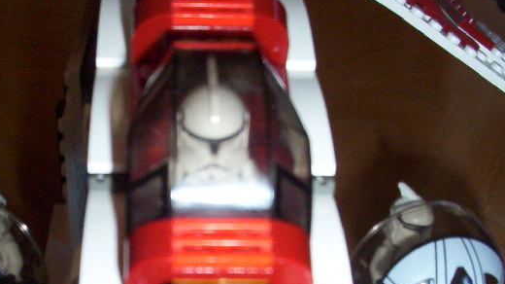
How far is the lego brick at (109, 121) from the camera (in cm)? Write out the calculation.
Opposite edges: (116, 68), (105, 174)
Real span: about 2.2 cm
Span in pixels = sqrt((116 - 105)^2 + (174 - 68)^2) = 107 px
Focal length: about 890 px
Distance = focal length * real span / span in pixels = 890 * 2.2 / 107 = 18.3 cm
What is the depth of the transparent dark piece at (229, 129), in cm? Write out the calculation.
Opposite edges: (128, 140), (308, 140)
Real span: about 3.2 cm
Span in pixels = 308 - 128 = 180 px
Distance = focal length * real span / span in pixels = 890 * 3.2 / 180 = 15.8 cm
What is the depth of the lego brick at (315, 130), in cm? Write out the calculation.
Opposite edges: (300, 74), (330, 177)
Real span: about 2.2 cm
Span in pixels = sqrt((330 - 300)^2 + (177 - 74)^2) = 107 px
Distance = focal length * real span / span in pixels = 890 * 2.2 / 107 = 18.3 cm
